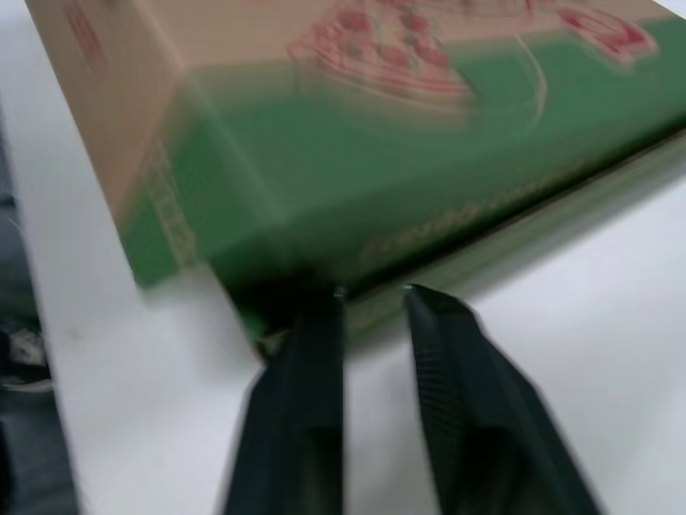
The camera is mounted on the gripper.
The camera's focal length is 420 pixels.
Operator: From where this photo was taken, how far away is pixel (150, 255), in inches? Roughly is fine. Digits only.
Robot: 4
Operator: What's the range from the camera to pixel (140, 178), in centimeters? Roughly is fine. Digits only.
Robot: 10
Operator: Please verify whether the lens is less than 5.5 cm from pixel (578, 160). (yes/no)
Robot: no
